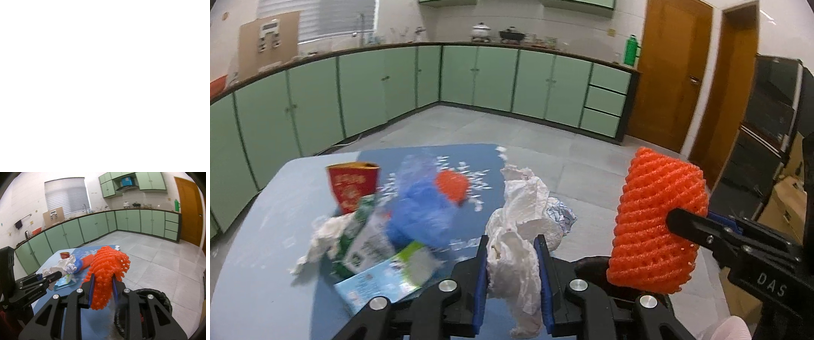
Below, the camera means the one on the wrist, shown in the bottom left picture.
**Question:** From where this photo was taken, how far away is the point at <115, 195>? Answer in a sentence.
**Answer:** From where the picture was taken, the point at <115, 195> is about 2194 mm away.

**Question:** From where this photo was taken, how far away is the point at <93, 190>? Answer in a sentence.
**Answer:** From where the picture was taken, the point at <93, 190> is about 2106 mm away.

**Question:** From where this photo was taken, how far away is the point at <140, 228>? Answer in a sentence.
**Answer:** From where the picture was taken, the point at <140, 228> is about 2014 mm away.

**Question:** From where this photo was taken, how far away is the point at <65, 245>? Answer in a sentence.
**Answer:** From where the picture was taken, the point at <65, 245> is about 1720 mm away.

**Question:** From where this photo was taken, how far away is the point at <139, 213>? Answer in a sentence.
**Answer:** From where the picture was taken, the point at <139, 213> is about 1796 mm away.

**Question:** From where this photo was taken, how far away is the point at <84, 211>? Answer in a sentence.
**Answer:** From where the picture was taken, the point at <84, 211> is about 2043 mm away.

